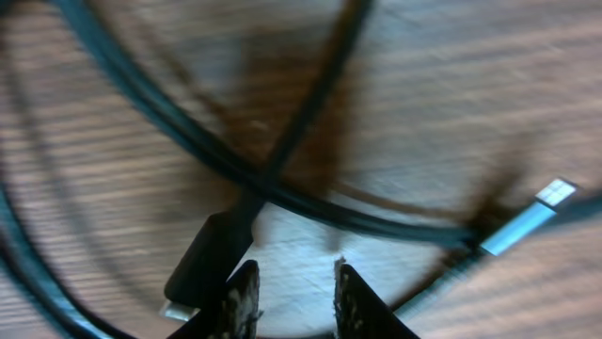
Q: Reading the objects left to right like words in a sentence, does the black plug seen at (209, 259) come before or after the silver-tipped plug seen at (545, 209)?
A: before
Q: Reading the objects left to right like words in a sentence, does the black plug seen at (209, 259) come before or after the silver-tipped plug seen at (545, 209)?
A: before
